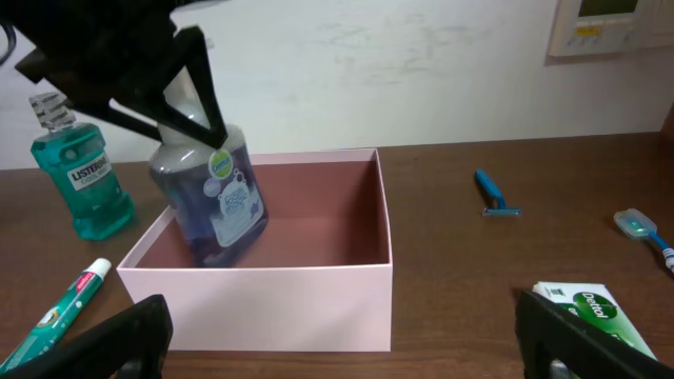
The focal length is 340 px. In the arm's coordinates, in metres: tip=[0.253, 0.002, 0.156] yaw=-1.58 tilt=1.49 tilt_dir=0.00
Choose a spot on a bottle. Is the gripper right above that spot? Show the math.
Bottle: pixel (207, 200)
Spot straight below the gripper: below the image
Gap right in the image ≈ -0.106 m
Gap up in the image ≈ 0.164 m
Image right, in the arm's axes = (cos(yaw), sin(yaw)) = (cos(-1.58), sin(-1.58)) = (-0.009, -1.000)
Image up, in the arm's axes = (-sin(yaw), cos(yaw)) = (1.000, -0.009)
Move = gap right × image right + gap up × image up = -0.106 × (-0.009, -1.000) + 0.164 × (1.000, -0.009) = (0.165, 0.105) m
Goal = tip + move = (0.253, 0.002) + (0.165, 0.105) = (0.418, 0.107) m
Distance to move = √(0.165² + 0.105²) = 0.196 m
Lined up (within 0.02 m)? 0.196 ≥ 0.02, so no
